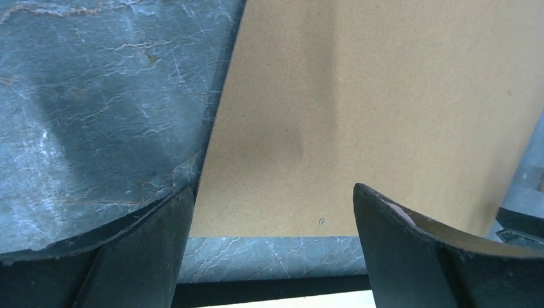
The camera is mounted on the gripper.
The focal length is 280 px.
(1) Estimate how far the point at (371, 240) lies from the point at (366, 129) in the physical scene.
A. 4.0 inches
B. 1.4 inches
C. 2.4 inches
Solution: A.
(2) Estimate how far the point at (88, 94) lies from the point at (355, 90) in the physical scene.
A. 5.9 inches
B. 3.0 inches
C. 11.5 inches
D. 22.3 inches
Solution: A.
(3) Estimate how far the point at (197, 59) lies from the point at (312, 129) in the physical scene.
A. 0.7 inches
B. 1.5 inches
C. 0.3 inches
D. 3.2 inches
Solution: D.
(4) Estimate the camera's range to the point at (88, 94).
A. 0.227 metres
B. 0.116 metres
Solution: B.
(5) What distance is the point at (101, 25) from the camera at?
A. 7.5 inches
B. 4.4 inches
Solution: B.
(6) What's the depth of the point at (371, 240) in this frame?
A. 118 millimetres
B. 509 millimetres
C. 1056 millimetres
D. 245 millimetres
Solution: A.
